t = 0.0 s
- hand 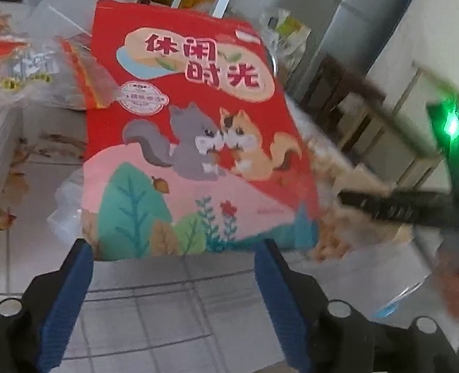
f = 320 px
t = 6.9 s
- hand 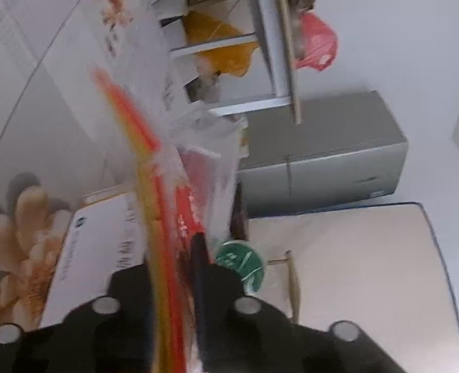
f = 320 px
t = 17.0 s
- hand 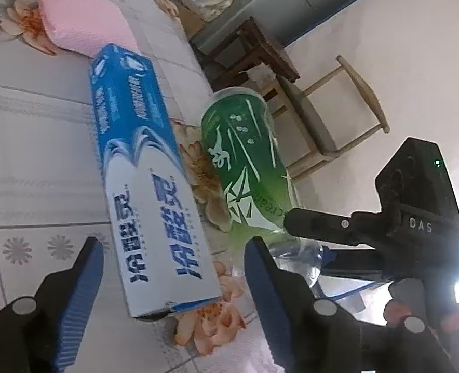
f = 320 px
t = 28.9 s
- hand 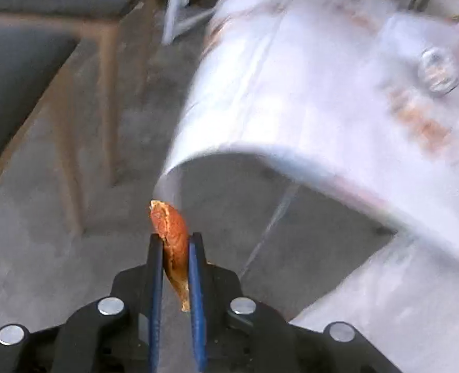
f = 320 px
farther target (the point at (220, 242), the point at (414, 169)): point at (220, 242)
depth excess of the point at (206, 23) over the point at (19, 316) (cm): 94.3
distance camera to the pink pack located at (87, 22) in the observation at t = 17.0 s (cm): 21.6
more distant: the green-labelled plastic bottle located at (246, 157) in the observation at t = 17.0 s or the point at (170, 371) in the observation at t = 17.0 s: green-labelled plastic bottle located at (246, 157) in the observation at t = 17.0 s
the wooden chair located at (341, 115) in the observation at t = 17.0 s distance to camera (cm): 163.3
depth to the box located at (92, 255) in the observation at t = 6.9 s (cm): 14.6
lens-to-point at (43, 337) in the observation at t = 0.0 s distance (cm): 6.2
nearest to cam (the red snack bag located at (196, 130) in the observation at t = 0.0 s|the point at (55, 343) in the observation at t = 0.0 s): point at (55, 343) in the observation at t = 0.0 s
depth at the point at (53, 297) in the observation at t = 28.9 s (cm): 50.2
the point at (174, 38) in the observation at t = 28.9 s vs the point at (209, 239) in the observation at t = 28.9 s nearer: point at (209, 239) in the observation at t = 28.9 s
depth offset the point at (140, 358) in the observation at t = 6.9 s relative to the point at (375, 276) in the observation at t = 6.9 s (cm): -185.1
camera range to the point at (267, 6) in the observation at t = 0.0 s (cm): 208.3
